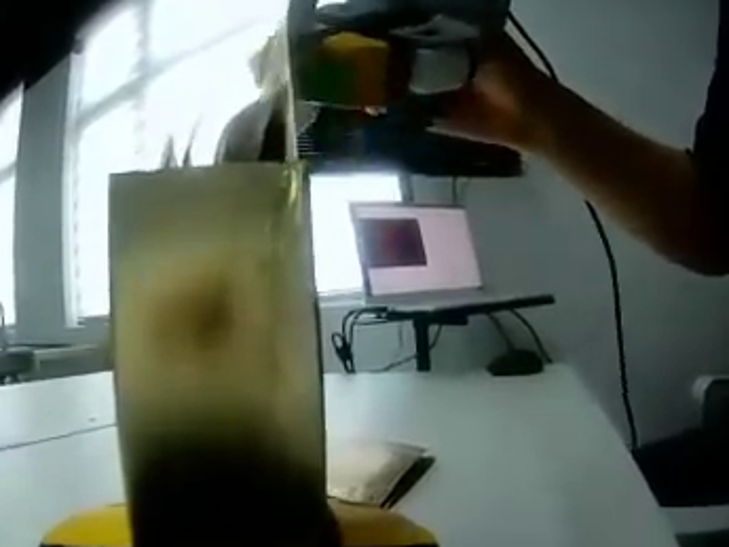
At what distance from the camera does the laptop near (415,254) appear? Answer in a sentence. Along the camera's viewing axis, the laptop near (415,254) is 1071 mm out.
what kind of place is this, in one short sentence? It's an indoor room with a white table and bright windows.
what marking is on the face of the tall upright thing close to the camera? blurry dark brownish spot
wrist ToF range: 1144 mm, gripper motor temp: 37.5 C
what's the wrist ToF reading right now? 1144 mm
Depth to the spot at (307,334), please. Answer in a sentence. The spot at (307,334) lies at roughly 82 mm from the camera.
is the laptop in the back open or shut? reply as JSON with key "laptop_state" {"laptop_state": "open"}
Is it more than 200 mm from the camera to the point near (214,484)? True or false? false
